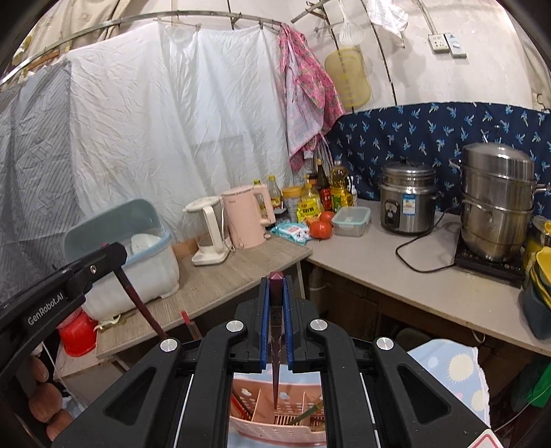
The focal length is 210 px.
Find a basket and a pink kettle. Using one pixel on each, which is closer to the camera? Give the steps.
Basket: pixel (297, 397), depth ≈ 23.4 cm
Pink kettle: pixel (245, 221), depth ≈ 81.2 cm
Compare the depths: 23.4 < 81.2
Answer: basket
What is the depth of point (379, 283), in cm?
54.3
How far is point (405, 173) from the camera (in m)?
0.644
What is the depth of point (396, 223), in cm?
72.4
